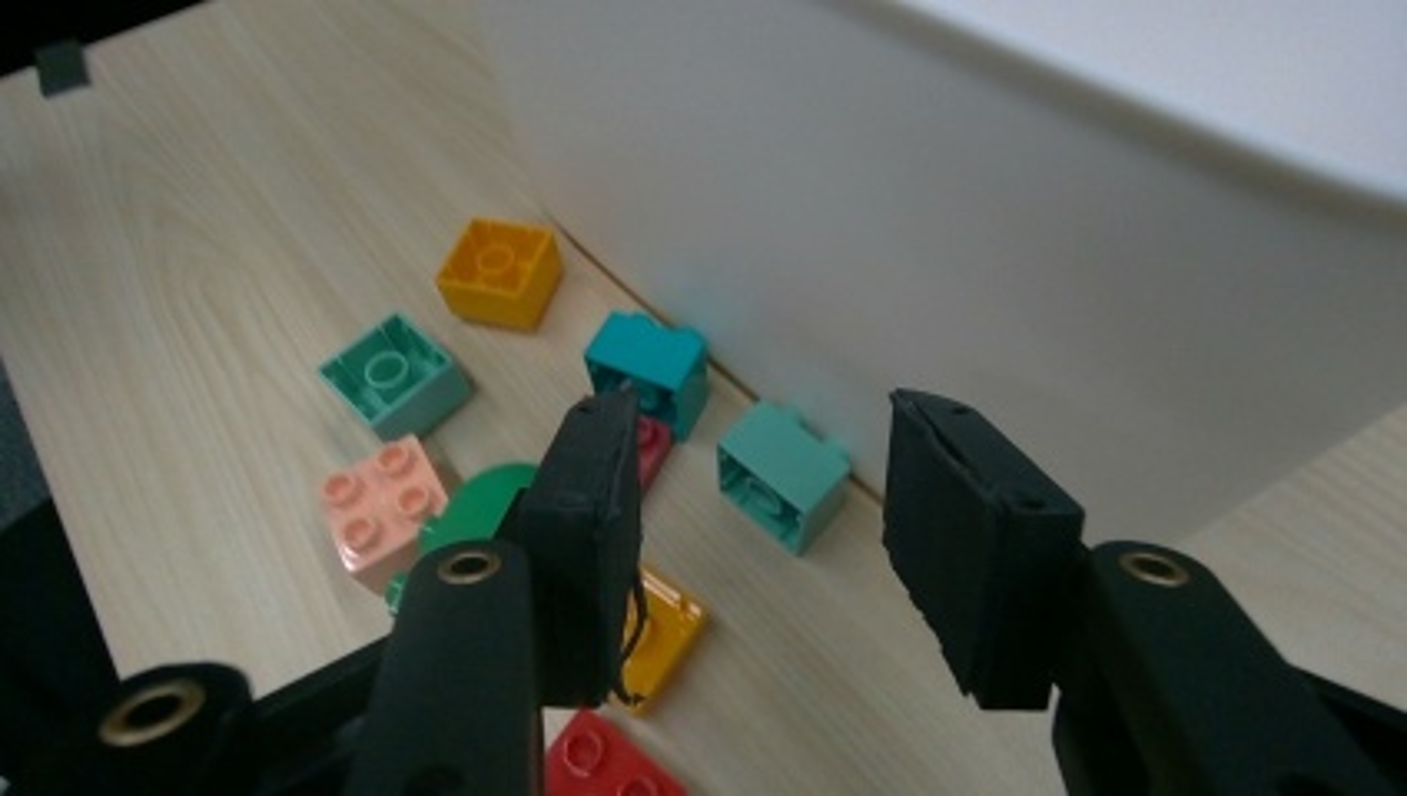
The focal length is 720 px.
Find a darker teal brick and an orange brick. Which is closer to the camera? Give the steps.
Darker teal brick: at (645, 369), depth ≈ 20.8 cm
Orange brick: at (502, 273), depth ≈ 24.6 cm
Depths: 20.8 < 24.6
Closer to the camera: darker teal brick
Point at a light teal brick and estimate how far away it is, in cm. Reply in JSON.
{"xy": [788, 475], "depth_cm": 18.7}
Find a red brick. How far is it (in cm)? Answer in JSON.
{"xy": [605, 764], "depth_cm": 16.0}
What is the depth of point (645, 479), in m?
0.218
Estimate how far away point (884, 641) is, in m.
0.194
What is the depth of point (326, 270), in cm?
27.8
